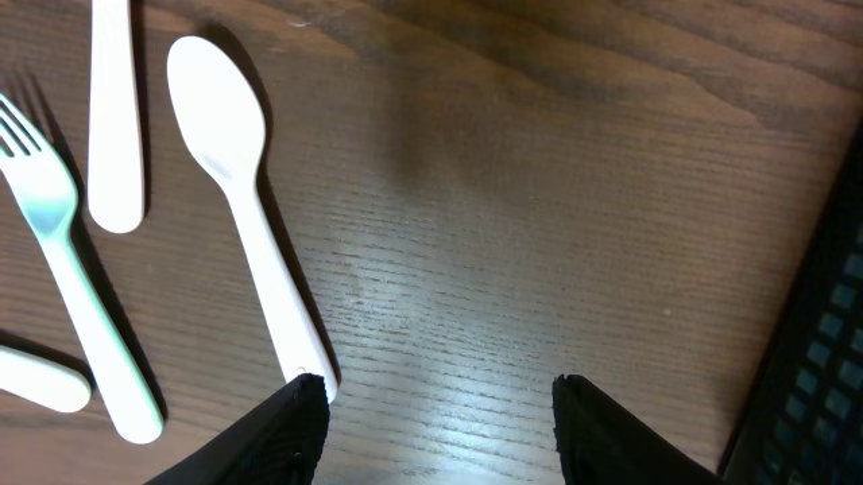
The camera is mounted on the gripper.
To be in line with the white spoon at pixel [37, 379], the fingertips should slide 182 millimetres to the left.
Seen from the wrist camera, the fork at pixel [34, 169] is offset from the fingertips by 163 millimetres to the left.
Moving straight along its axis, the tool tip reaches the level of the fork at pixel [34, 169] after 101 millimetres.
